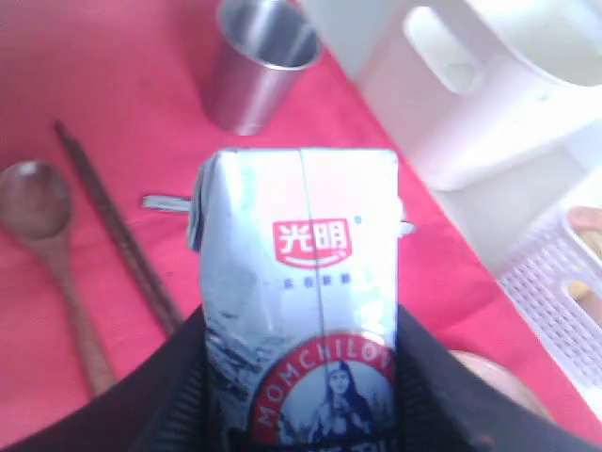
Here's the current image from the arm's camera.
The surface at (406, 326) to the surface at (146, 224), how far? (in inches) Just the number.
9.6

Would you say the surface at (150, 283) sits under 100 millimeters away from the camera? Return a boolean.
False

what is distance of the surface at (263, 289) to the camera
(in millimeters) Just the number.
84

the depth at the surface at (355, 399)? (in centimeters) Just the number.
7.7

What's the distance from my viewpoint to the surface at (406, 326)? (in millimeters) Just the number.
95

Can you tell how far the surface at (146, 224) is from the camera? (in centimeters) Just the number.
30.6

